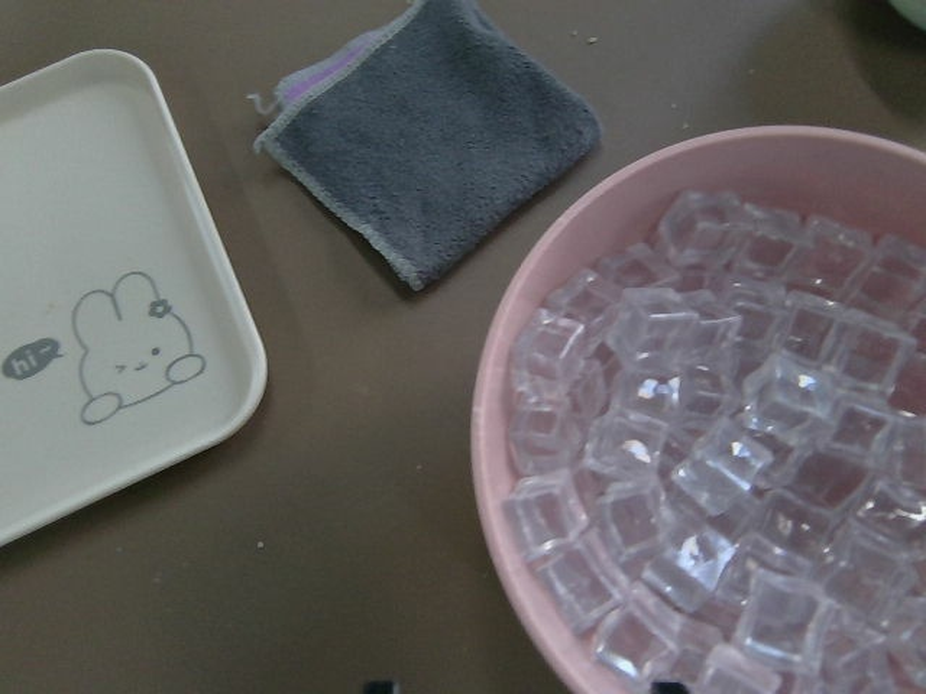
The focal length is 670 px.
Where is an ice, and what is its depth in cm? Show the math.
Pixel: (544, 512)
Opposite edges: (531, 478), (559, 546)
Size in pixels = √((559 − 531)² + (546 − 478)²) = 74 px
Actual size ≈ 2.5 cm
Distance from the camera = focal length × actual size ÷ size in pixels = 670 × 2.5 ÷ 74 = 22.6 cm
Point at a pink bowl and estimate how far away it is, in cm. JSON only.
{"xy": [857, 180], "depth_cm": 23.6}
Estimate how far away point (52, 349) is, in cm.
31.7
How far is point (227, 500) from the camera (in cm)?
29.7
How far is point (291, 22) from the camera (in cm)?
36.1
